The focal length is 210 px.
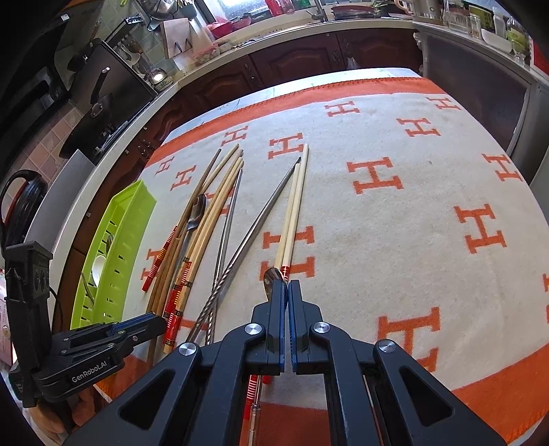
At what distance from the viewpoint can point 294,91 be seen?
0.341 m

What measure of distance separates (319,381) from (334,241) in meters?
0.107

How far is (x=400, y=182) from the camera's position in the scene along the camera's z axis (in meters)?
0.170

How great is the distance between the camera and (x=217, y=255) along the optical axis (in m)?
0.199

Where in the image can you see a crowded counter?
(308, 27)

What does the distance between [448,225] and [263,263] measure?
16.2 cm

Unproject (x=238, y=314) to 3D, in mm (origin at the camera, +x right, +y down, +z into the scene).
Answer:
(-37, 64, 160)

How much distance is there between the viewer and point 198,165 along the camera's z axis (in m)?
0.308

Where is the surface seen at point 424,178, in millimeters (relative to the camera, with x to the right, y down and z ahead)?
(134, -54, 163)

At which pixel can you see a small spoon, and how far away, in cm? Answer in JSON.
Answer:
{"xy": [270, 276], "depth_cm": 12.9}

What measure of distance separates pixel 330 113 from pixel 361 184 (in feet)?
0.499

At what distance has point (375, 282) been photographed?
137 mm

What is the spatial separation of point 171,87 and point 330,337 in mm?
1021

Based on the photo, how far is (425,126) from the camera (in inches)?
7.70

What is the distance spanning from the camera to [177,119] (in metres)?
0.723

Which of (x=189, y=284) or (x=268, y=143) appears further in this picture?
(x=268, y=143)

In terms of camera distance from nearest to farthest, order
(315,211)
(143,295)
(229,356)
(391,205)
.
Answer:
(229,356), (391,205), (315,211), (143,295)

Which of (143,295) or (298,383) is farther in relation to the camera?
(143,295)

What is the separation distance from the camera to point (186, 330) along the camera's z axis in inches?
6.59
